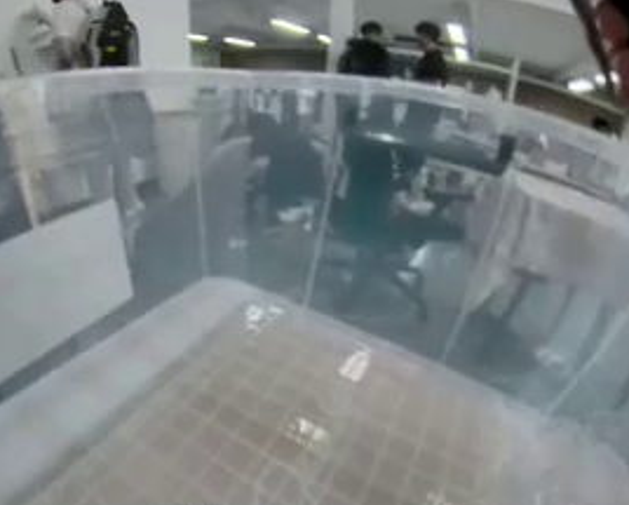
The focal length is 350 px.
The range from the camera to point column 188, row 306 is 18 in.
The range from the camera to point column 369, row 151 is 15 in.
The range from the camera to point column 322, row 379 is 15 in.
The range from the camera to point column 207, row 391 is 13 in.
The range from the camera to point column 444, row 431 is 14 in.
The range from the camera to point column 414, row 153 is 15 in.
